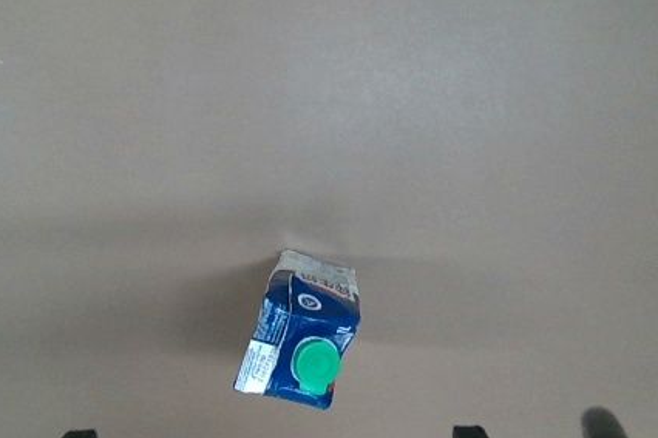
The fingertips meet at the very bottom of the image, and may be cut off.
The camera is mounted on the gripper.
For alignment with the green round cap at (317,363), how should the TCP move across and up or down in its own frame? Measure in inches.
right 0.6in; down 2.5in

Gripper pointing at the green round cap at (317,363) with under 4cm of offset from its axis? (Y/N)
N

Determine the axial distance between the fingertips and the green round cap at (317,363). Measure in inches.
9.0in

